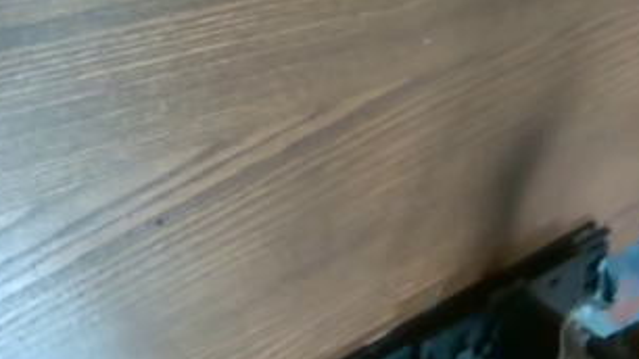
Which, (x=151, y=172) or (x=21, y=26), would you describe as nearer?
(x=21, y=26)

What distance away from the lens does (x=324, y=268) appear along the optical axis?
48.0 cm

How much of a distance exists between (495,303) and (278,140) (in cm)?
26.8

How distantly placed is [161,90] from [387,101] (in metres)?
0.166

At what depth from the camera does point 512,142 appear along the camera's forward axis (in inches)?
22.11

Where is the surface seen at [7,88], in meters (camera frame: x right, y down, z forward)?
(-0.148, -0.043, 0.305)

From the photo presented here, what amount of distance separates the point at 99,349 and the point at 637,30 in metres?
0.516

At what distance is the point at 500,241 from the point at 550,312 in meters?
0.066

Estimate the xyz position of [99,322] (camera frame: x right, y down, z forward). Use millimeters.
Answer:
(-126, 82, 383)

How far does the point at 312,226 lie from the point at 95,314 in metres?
0.152

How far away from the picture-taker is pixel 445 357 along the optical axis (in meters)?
0.573

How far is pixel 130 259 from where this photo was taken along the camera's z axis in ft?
1.250

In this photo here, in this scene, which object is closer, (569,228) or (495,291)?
(495,291)

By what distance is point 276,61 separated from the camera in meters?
0.394

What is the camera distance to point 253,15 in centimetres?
37.4

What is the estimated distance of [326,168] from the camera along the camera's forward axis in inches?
17.66

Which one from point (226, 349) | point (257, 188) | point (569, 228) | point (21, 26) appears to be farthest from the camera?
point (569, 228)

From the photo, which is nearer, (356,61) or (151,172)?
(151,172)

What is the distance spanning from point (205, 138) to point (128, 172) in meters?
0.049

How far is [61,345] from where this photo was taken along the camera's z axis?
37.4 cm

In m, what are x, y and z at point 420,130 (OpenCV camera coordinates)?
(0.070, -0.036, 0.491)

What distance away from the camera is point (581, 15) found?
559 mm

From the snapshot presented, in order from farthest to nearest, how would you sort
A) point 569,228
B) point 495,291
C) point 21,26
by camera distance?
1. point 569,228
2. point 495,291
3. point 21,26
